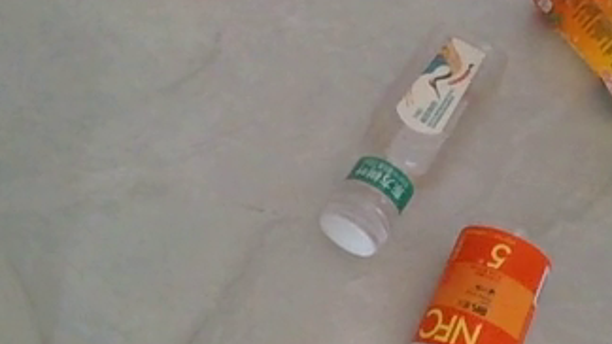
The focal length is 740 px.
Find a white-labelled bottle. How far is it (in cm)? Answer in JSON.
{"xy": [454, 68], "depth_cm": 47.3}
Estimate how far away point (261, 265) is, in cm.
45.3
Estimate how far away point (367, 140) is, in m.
0.497
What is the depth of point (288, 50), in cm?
53.0
